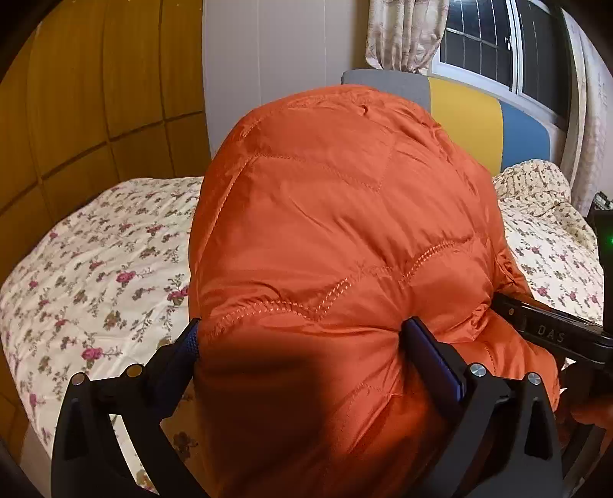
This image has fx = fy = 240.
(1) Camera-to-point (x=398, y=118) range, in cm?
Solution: 13.8
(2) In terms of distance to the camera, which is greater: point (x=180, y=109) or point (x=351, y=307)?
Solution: point (x=180, y=109)
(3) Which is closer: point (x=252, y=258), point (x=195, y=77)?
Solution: point (x=252, y=258)
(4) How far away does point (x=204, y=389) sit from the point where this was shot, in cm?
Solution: 8.0
